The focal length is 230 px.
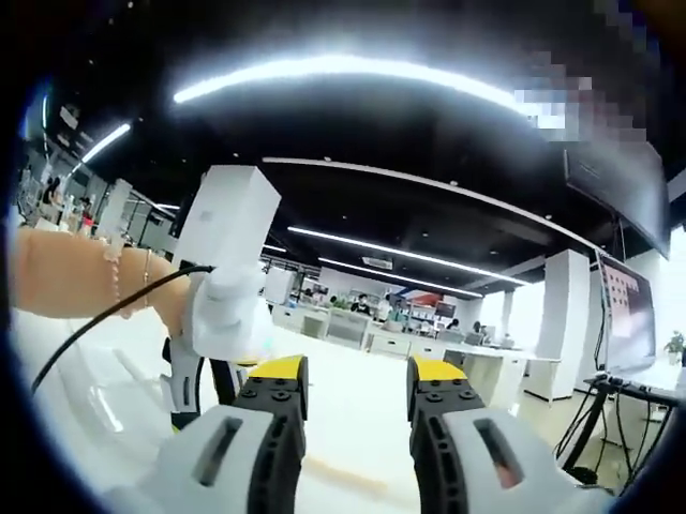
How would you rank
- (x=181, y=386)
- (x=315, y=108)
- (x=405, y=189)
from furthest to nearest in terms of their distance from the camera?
(x=405, y=189)
(x=315, y=108)
(x=181, y=386)

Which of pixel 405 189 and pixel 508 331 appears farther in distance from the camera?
pixel 508 331

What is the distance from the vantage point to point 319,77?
162.3cm

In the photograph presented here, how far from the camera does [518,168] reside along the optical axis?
78.22 inches

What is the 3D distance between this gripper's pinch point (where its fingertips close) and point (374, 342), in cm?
232.8

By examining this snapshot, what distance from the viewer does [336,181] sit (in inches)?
129.27

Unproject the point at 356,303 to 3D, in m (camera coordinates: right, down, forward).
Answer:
(0.025, 0.920, 4.862)

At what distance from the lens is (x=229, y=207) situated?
9.459 feet

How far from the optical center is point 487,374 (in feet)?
7.513

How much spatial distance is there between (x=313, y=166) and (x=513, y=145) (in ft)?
8.656

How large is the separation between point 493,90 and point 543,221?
2235 mm

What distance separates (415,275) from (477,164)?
316.4cm

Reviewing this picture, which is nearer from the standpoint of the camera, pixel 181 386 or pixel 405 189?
pixel 181 386

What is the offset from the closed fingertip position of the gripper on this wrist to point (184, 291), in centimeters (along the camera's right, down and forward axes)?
(-15.0, -3.1, 1.7)

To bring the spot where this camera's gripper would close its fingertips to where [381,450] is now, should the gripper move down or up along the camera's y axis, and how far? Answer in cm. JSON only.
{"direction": "down", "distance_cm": 21.9}

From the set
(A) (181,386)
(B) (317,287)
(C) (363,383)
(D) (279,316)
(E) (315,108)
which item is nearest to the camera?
(A) (181,386)

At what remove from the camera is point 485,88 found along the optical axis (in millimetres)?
1167

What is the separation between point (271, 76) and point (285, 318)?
8.820ft

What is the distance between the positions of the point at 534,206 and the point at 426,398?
3.553 meters

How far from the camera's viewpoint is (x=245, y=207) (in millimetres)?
3035

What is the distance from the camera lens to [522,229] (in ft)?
9.856

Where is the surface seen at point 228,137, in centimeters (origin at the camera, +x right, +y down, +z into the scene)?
(-185.6, -181.9, 257.6)

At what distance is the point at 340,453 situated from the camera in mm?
217

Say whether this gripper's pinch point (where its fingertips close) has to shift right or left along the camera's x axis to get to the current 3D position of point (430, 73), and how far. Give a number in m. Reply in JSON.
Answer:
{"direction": "right", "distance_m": 0.571}

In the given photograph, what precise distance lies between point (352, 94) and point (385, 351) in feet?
8.780

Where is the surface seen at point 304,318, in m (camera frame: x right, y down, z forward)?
(-0.571, 0.652, 2.474)

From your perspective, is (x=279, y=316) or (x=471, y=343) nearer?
(x=279, y=316)
